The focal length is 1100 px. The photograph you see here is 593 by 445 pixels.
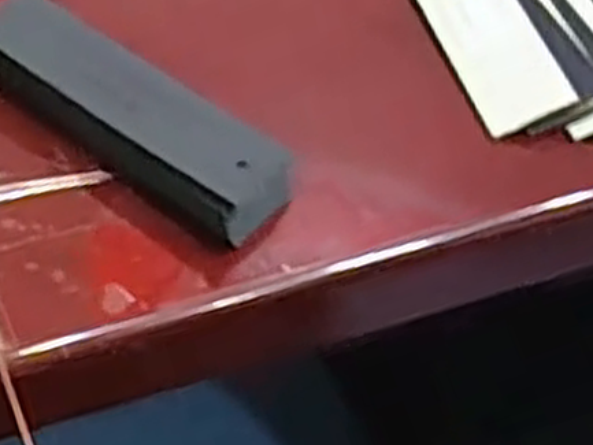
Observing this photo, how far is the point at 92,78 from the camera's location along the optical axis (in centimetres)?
38.0

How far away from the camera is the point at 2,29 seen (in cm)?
39.7

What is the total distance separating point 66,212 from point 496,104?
0.547 feet

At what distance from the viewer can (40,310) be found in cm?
35.0

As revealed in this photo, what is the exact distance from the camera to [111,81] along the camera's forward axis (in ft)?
1.246

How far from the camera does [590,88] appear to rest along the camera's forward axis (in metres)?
0.416

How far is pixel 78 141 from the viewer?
0.396 m

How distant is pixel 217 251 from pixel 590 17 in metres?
0.182

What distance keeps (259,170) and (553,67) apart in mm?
127

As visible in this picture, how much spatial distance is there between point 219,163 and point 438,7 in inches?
5.46

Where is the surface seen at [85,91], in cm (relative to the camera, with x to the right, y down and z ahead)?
(-7.3, -4.6, 37.7)

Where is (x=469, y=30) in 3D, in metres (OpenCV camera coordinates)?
(0.066, -0.074, 0.447)

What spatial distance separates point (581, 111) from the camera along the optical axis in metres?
0.422

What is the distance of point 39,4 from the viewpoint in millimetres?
409

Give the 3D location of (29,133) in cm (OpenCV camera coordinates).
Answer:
(-9.8, -3.3, 39.7)

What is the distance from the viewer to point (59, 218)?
0.371m
